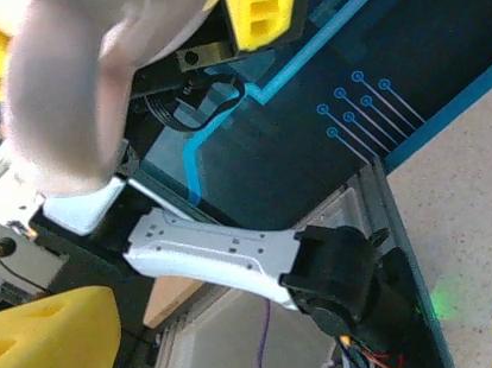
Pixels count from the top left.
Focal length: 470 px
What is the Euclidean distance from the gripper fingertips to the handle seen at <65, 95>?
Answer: I'd put it at 2.4 in.
